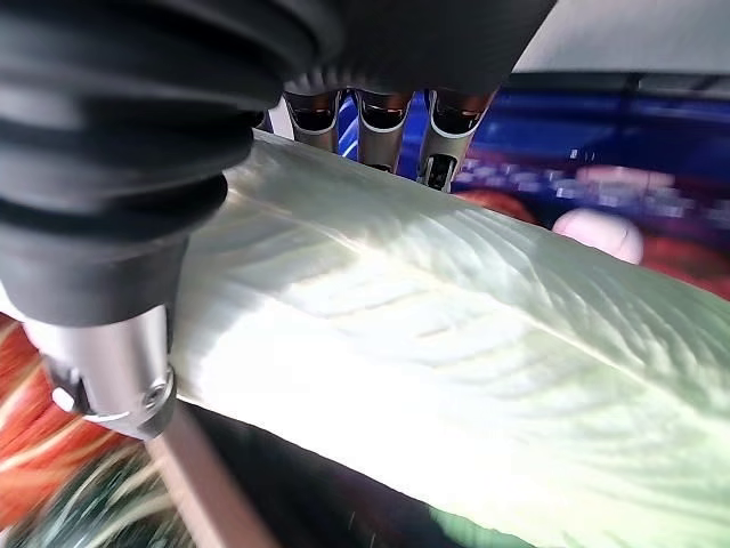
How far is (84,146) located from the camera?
44 mm

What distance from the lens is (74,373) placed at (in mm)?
67

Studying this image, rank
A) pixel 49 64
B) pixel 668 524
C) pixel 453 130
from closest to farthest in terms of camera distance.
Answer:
pixel 49 64
pixel 668 524
pixel 453 130

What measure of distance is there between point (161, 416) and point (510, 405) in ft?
0.275

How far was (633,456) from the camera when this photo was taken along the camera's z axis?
0.289 ft

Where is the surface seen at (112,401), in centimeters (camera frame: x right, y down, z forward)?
(-4.7, 2.2, 7.4)

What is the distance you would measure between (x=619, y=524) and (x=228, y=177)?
129 mm

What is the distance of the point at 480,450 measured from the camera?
3.58 inches

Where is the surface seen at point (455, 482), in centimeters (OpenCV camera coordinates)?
(2.9, 5.0, 9.6)

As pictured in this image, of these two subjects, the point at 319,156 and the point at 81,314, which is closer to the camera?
the point at 81,314

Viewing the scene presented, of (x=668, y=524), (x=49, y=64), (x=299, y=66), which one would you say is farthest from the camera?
(x=668, y=524)

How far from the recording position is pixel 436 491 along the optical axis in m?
0.098

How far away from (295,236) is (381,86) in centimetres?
4.0

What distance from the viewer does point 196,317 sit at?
3.60 inches

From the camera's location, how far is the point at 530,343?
0.295 ft

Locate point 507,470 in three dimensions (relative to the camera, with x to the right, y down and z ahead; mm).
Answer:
(40, 45, 92)

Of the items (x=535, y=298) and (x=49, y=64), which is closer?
(x=49, y=64)

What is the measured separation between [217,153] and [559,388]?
0.296ft

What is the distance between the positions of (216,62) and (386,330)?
0.063m

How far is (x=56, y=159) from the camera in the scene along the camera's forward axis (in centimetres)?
4.3

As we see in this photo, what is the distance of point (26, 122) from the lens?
0.041 meters

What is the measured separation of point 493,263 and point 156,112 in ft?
0.268

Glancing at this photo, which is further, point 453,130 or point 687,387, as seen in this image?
point 453,130
